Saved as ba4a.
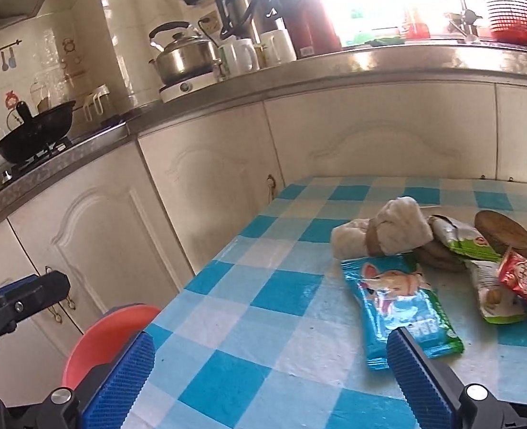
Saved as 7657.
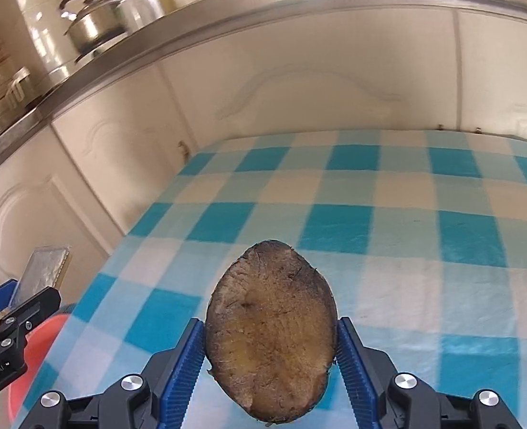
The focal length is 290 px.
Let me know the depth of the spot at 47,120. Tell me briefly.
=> The spot at 47,120 is at a depth of 562 mm.
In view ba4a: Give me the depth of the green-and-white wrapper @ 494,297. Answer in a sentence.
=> The green-and-white wrapper @ 494,297 lies at roughly 170 mm from the camera.
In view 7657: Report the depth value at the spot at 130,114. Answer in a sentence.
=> The camera sees the spot at 130,114 at a depth of 483 mm.
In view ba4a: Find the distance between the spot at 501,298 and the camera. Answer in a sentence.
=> The z-distance from the camera to the spot at 501,298 is 168 mm.
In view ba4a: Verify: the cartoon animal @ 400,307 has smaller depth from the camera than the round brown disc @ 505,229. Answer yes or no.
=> yes
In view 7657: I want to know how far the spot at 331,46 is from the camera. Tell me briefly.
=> The camera depth at the spot at 331,46 is 302 mm.
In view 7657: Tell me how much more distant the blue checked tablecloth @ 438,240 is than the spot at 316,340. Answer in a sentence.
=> Taking the spot at 316,340 as the reference, the blue checked tablecloth @ 438,240 is farther away by 89 mm.
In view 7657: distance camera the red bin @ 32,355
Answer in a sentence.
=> The distance from the camera to the red bin @ 32,355 is 335 mm.
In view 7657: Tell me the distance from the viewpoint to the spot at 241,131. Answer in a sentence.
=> The spot at 241,131 appears at a camera distance of 434 mm.
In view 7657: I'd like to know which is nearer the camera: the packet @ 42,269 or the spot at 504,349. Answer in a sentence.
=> Depth-wise, of the packet @ 42,269 and the spot at 504,349, the nearer is the spot at 504,349.
